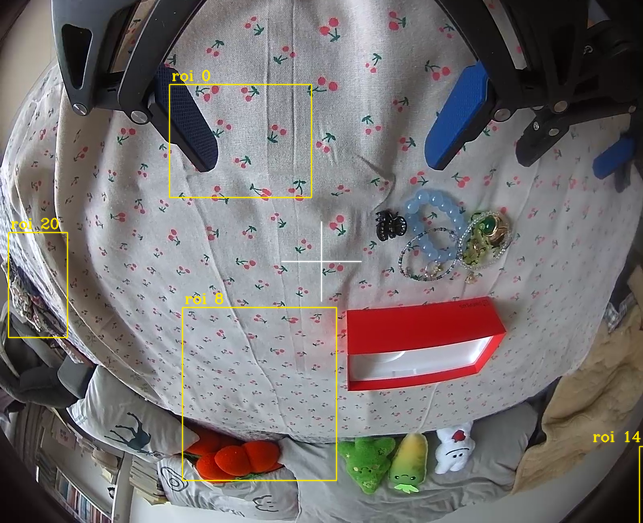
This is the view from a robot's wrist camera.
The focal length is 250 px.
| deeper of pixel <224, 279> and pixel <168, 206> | Pixel <224, 279>. |
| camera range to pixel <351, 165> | 15.7 cm. |
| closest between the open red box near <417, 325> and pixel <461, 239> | Pixel <461, 239>. |
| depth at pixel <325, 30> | 11.4 cm. |
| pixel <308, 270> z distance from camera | 22.1 cm. |
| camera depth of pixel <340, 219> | 19.6 cm. |
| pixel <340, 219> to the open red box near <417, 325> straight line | 13.8 cm. |
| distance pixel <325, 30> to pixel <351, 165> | 9.4 cm. |
